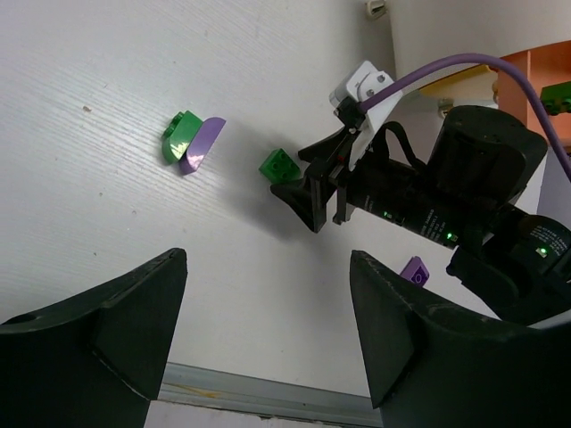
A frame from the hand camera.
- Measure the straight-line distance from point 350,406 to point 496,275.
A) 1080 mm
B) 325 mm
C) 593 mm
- B
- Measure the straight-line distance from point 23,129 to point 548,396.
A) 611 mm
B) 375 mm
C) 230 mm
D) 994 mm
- B
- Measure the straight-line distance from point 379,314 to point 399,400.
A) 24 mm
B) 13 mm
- A
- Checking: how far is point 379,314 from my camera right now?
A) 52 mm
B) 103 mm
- B
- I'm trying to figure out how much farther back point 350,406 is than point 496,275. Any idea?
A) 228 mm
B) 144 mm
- A
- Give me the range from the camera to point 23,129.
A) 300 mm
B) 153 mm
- A
